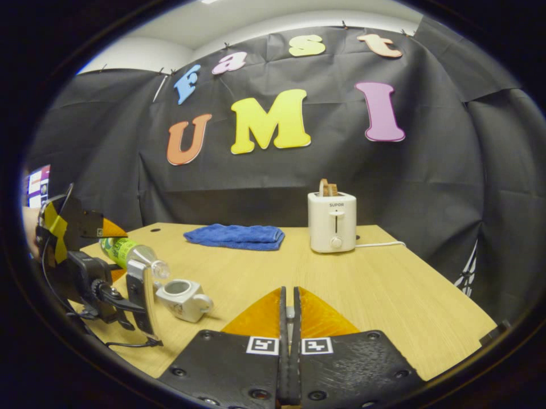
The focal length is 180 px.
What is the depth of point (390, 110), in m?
0.522
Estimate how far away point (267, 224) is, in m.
0.768
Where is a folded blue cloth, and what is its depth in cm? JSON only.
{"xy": [235, 237], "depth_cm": 57.7}
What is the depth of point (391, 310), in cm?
21.0
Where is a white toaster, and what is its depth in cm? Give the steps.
Position in the image: (331, 221)
Opposite edges: (308, 222), (355, 222)
Apparent span = 355 - 308 = 47 px
Physical span: about 12.7 cm
Distance = focal length * physical span / apparent span = 180 * 12.7 / 47 = 48.6 cm
